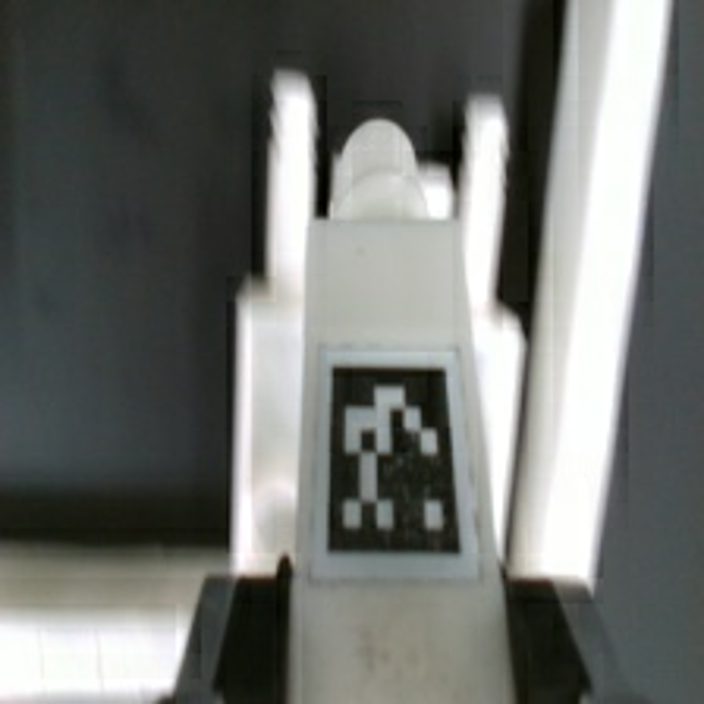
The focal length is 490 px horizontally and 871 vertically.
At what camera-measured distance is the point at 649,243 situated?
22.1cm

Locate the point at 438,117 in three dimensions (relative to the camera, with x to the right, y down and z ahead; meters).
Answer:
(0.032, -0.051, 0.196)

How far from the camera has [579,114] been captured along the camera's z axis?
18.3cm

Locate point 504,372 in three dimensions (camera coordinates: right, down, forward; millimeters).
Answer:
(62, 6, 208)

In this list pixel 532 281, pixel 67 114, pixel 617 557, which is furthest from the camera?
pixel 617 557

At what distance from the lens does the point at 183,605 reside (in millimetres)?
192

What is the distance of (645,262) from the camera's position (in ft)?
0.731

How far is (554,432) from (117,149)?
18.1 centimetres

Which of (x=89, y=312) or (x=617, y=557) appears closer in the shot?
(x=89, y=312)

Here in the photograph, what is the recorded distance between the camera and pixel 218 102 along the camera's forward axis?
0.187 meters

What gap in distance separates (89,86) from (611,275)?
0.640 ft

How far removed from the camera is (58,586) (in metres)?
0.191

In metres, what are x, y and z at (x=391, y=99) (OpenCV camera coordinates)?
(0.013, -0.054, 0.193)

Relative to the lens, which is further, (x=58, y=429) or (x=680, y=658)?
(x=680, y=658)

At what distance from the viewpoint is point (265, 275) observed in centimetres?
19.8

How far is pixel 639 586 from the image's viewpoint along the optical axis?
0.835 ft

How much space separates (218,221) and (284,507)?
7.0 centimetres

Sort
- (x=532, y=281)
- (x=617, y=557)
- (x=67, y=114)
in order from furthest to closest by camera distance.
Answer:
(x=617, y=557) > (x=532, y=281) > (x=67, y=114)

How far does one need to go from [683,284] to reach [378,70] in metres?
0.152

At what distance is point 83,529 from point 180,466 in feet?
0.139

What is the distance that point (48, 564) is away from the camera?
19.8cm

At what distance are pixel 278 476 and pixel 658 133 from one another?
17.9 centimetres

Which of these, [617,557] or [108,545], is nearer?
[108,545]
